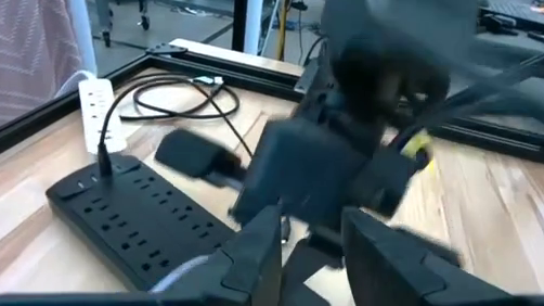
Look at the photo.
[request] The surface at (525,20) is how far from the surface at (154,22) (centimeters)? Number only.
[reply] 343.3
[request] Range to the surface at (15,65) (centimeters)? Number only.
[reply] 109.7
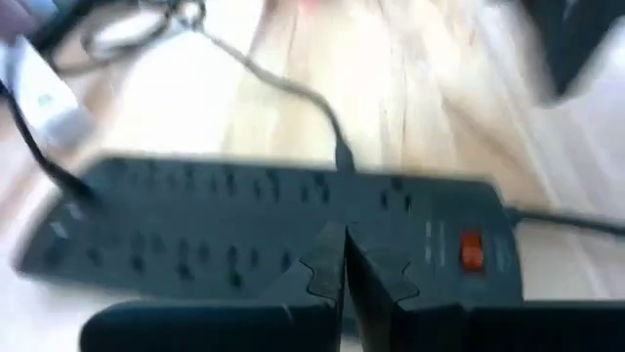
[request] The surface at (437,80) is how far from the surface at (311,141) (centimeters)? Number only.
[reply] 12.9
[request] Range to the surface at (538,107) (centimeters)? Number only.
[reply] 24.4
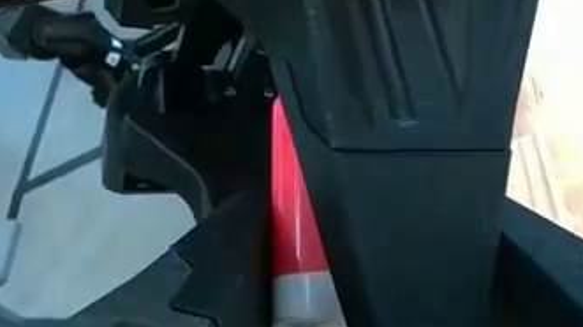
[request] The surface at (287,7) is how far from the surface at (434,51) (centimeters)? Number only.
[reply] 2.1
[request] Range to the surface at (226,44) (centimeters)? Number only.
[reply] 14.6
